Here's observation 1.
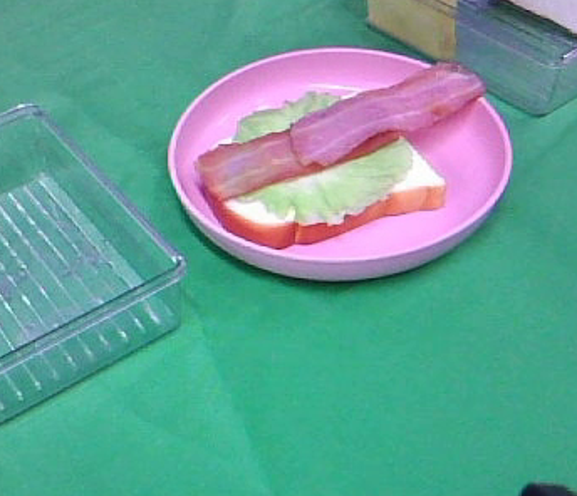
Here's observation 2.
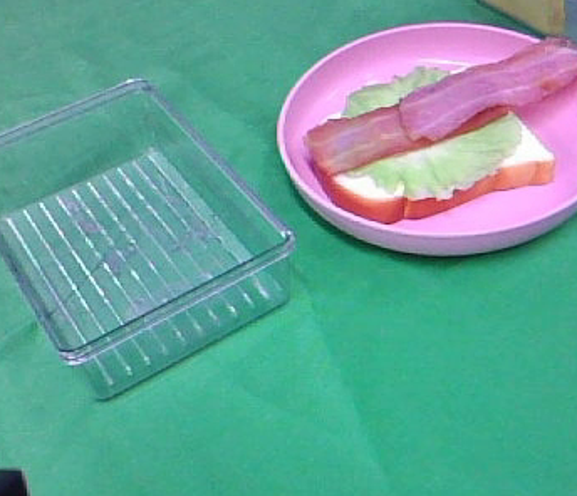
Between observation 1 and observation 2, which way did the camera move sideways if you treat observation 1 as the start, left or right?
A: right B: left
B
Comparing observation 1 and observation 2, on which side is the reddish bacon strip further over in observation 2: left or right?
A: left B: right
B
